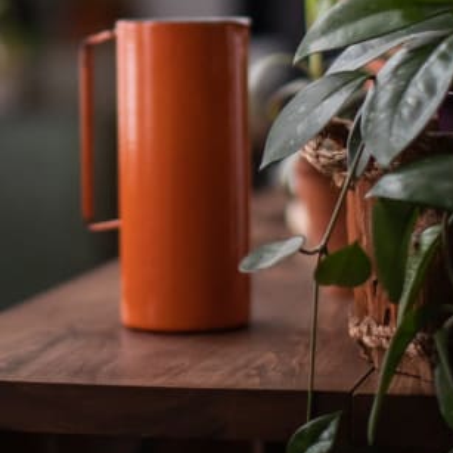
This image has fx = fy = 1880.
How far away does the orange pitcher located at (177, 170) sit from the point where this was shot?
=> 124.3cm
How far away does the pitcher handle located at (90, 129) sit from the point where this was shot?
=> 135.9cm
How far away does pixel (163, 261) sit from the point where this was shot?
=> 124.4cm
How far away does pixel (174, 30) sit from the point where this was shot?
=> 124.3cm
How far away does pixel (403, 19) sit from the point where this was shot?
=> 108.3cm
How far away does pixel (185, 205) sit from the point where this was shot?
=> 124.3cm
